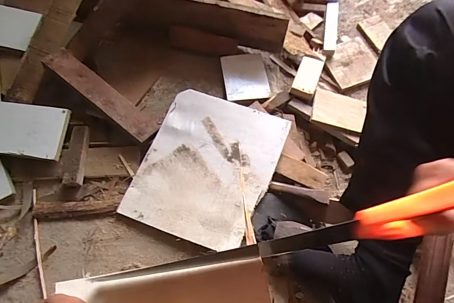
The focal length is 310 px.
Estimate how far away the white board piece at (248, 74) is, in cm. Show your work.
Endpoints: (241, 54), (249, 100)
Actual size ≈ 11.3 cm
Size in pixels = √((249 - 241)² + (100 - 54)²) = 47 px
Distance from the camera = focal length × actual size / size in pixels = 310 × 11.3 / 47 = 74.5 cm
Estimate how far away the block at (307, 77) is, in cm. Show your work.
Endpoints: (313, 58), (299, 96)
Actual size ≈ 9.8 cm
Size in pixels = √((313 - 299)² + (96 - 58)²) = 40 px
Distance from the camera = focal length × actual size / size in pixels = 310 × 9.8 / 40 = 76.0 cm
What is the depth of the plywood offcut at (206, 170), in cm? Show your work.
Endpoints: (231, 101), (176, 237)
Actual size ≈ 30.4 cm
Size in pixels = √((231 - 176)² + (237 - 101)²) = 147 px
Distance from the camera = focal length × actual size / size in pixels = 310 × 30.4 / 147 = 64.1 cm
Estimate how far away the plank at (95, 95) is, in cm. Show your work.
Endpoints: (50, 54), (152, 135)
Actual size ≈ 29.6 cm
Size in pixels = √((152 - 50)² + (135 - 54)²) = 130 px
Distance from the camera = focal length × actual size / size in pixels = 310 × 29.6 / 130 = 70.6 cm
